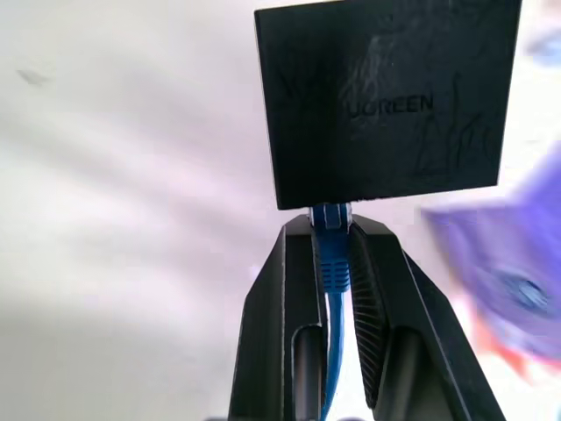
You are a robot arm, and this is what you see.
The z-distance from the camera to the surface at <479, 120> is 7cm.
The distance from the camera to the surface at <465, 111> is 7cm.
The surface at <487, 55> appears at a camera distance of 6cm.
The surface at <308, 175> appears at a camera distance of 7cm.
